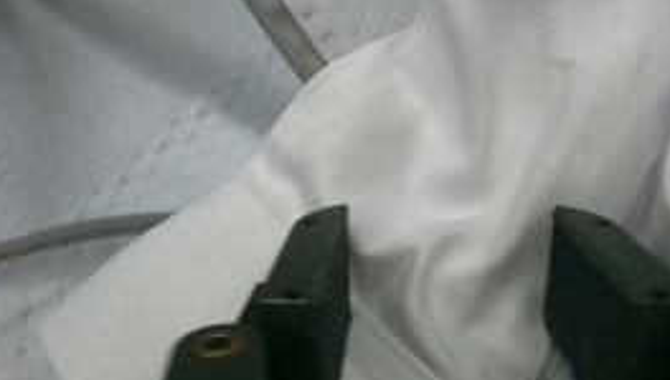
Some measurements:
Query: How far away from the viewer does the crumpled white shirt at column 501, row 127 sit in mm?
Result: 100 mm
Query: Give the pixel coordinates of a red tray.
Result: not in the image
